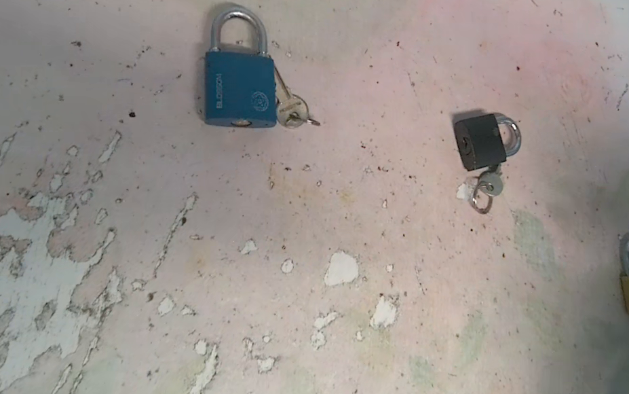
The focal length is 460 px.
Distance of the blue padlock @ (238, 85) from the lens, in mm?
240 mm
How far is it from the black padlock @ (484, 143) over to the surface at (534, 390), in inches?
6.0 in
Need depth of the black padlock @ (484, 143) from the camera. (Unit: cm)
29.5 cm
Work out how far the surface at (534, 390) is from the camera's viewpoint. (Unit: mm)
294 mm
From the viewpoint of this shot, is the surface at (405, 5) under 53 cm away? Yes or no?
Yes
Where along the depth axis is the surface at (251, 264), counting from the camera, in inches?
9.6 in
